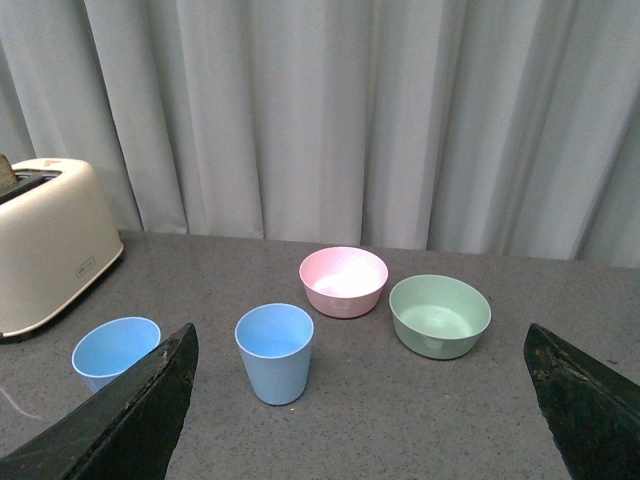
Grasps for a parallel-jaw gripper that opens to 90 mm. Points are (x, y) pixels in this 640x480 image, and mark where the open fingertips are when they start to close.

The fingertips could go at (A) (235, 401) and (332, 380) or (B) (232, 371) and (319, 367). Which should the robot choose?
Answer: B

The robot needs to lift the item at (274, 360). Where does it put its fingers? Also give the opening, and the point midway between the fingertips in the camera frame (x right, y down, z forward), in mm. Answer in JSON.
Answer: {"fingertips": [[231, 355], [320, 345]], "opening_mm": 90, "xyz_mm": [-45, 107, 404]}

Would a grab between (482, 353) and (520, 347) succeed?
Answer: No

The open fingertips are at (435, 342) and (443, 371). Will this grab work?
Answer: Yes

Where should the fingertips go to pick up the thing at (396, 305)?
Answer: [[456, 329], [502, 326]]

